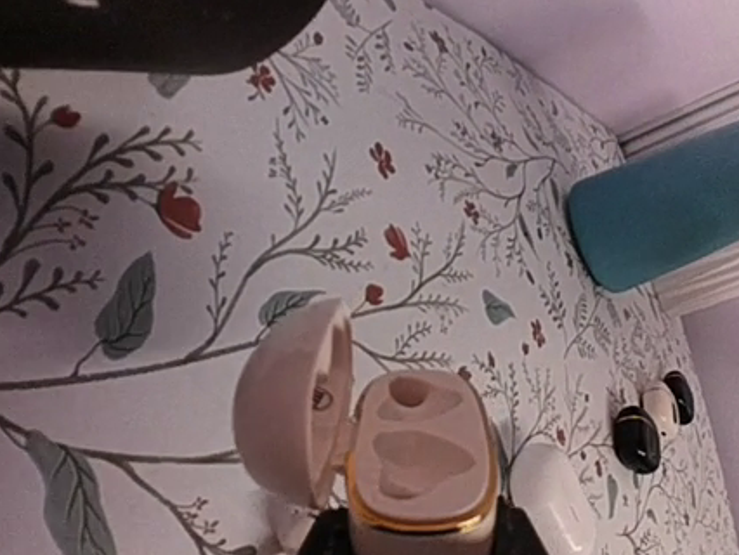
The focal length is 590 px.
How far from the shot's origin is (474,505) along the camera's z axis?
0.075 m

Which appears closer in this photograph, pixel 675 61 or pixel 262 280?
pixel 262 280

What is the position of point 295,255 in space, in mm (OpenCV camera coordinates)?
(-25, -7, 198)

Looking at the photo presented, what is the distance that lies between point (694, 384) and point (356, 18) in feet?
2.073

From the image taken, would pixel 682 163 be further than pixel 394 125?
Yes

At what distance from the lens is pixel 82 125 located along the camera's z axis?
0.479 feet

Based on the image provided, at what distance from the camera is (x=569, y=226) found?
440mm

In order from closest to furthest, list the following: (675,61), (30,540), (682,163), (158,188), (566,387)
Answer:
1. (30,540)
2. (158,188)
3. (566,387)
4. (682,163)
5. (675,61)

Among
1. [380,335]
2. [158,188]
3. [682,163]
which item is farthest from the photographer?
[682,163]

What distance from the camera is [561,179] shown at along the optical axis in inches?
18.38

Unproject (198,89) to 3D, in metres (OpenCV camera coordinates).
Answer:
(-0.058, -0.062, 0.185)

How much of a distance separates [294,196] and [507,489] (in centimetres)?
15.6

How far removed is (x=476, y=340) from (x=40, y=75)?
0.690ft

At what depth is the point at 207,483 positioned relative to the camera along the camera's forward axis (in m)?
0.144

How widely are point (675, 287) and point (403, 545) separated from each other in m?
0.636

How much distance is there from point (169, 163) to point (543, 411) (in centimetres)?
23.0

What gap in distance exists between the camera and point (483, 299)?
0.291m

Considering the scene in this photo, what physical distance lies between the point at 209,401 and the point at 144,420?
2.1cm

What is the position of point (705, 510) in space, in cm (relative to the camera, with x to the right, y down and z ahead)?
(35.5, 26.0, 53.5)

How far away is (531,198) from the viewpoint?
0.395 meters

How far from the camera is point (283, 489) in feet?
0.288

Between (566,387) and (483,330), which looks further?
(566,387)

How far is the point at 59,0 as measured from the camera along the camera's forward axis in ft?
0.294
